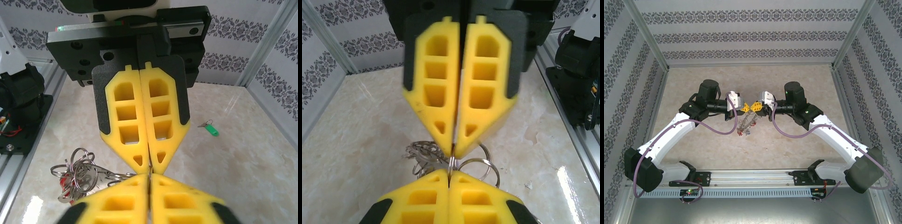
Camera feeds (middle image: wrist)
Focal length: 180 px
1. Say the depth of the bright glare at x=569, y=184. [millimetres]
319
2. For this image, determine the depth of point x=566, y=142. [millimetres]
369
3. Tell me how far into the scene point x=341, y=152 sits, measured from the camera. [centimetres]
48.1
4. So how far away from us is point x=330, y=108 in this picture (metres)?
0.624
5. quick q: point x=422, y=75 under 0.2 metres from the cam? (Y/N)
Y.
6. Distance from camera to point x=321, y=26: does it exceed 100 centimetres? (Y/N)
N.
